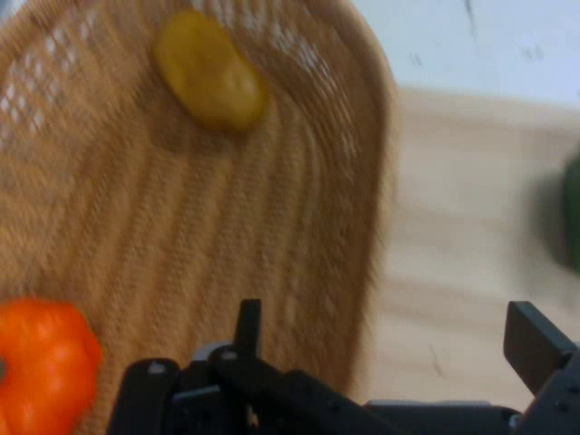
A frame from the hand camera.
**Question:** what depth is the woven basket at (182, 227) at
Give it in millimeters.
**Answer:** 369 millimeters.

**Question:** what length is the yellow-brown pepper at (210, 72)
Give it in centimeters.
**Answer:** 8.9 centimeters.

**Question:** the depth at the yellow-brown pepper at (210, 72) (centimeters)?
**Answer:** 34.3 centimeters.

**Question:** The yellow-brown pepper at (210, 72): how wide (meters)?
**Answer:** 0.049 meters.

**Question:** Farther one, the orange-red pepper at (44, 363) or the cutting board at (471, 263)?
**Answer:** The cutting board.

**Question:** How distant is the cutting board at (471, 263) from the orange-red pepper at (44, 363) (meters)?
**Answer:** 0.259 meters.

